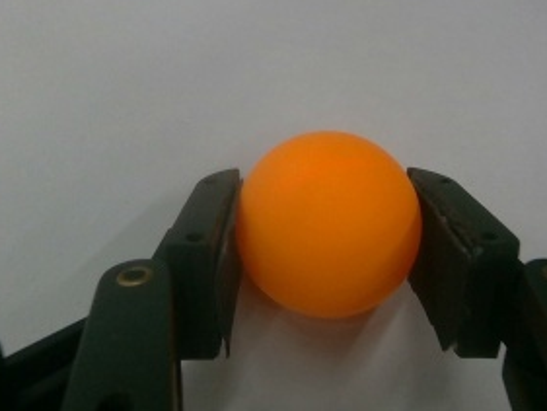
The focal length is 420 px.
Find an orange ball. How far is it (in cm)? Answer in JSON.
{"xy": [329, 221], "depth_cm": 6.5}
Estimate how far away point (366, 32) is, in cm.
16.3
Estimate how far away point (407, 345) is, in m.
0.102
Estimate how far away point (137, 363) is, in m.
0.050
